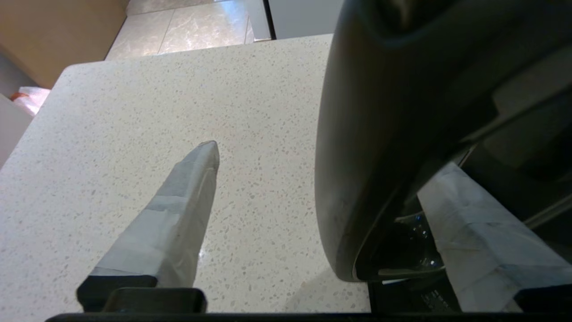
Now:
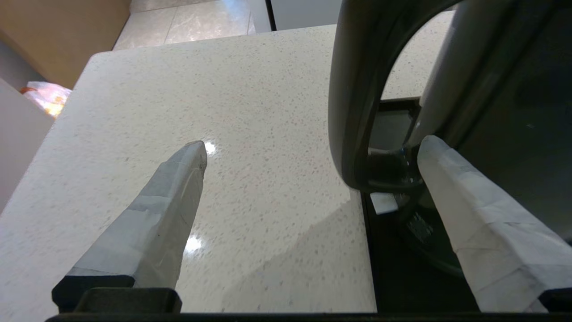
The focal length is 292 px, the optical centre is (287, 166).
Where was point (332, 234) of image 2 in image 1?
[329, 294]
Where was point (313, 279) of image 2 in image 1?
out of view
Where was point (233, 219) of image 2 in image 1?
[210, 271]
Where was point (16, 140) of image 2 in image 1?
[5, 148]
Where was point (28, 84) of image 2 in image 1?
[20, 89]
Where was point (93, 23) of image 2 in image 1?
[88, 26]
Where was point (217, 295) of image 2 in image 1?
out of view
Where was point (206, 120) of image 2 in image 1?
[185, 146]
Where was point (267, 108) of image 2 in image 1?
[254, 133]
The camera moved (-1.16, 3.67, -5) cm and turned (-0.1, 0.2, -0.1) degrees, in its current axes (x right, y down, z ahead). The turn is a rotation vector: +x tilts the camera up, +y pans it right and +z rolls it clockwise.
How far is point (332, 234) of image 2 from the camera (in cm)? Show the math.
In image 1: (329, 294)
Lens distortion: small
With the camera's turn undone = (329, 294) rotated by (0.1, -0.2, 0.1) degrees = (328, 293)
Parallax in y = 293 - 234 = 59 px
Pixels from centre = 293 - 166 = 127 px
Depth = (focal length * move down - pixels from centre * move ahead) / parallax = (292 * 3.67 - 127 * (-5)) / 59 = (1071.64 - (-635)) / 59 = 1706.64 / 59 = 28.9 cm
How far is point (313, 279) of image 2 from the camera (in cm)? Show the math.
In image 1: out of view, so can't triangulate
Depth by eye ~ 26.8 cm
